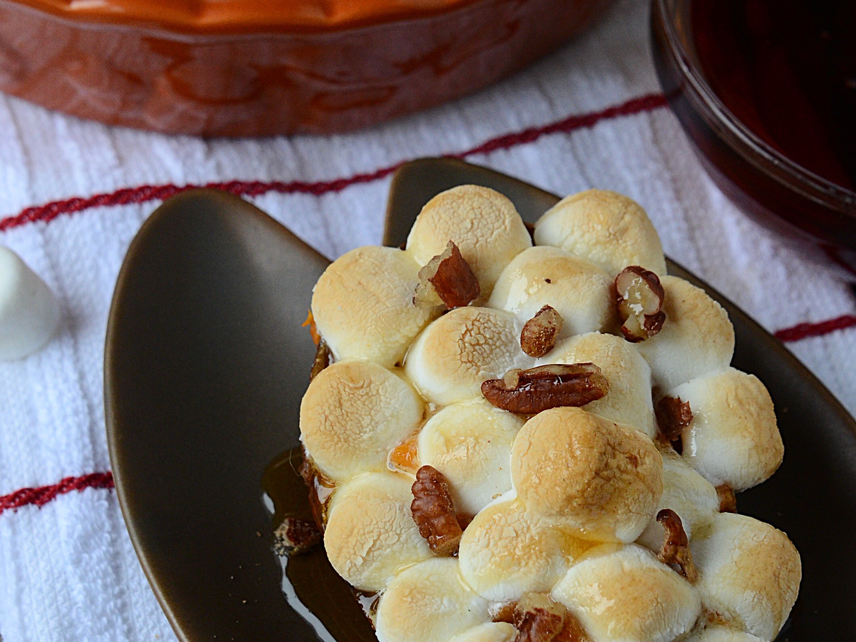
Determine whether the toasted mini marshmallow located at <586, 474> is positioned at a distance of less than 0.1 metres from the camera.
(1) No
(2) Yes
(1) No

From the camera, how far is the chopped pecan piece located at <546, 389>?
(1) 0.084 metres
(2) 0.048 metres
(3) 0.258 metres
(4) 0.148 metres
(3) 0.258 metres

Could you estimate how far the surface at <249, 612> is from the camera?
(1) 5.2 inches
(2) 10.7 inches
(2) 10.7 inches

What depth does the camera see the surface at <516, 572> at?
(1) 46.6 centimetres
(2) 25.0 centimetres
(2) 25.0 centimetres

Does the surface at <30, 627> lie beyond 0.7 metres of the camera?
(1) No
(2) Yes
(1) No

